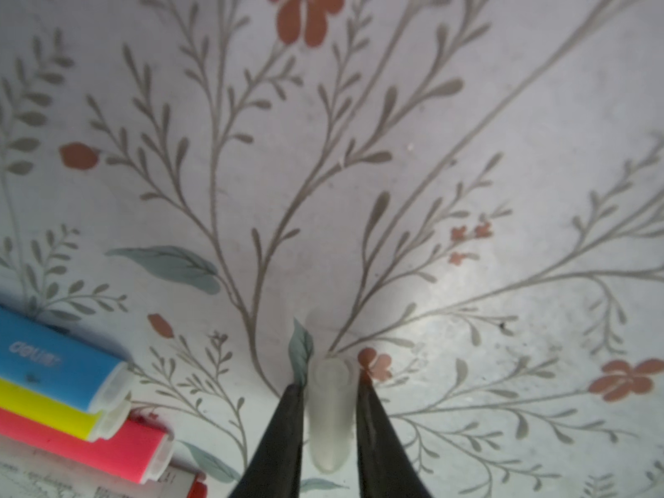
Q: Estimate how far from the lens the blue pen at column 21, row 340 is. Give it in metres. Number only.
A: 0.086
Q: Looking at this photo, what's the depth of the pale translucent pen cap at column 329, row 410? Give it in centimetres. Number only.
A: 8.9
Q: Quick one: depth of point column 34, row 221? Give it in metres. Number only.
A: 0.077
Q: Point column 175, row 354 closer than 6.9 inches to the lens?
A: Yes.
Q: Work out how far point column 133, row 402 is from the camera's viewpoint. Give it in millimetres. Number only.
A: 110
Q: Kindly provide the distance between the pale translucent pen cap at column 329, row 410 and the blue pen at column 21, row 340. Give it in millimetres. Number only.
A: 97
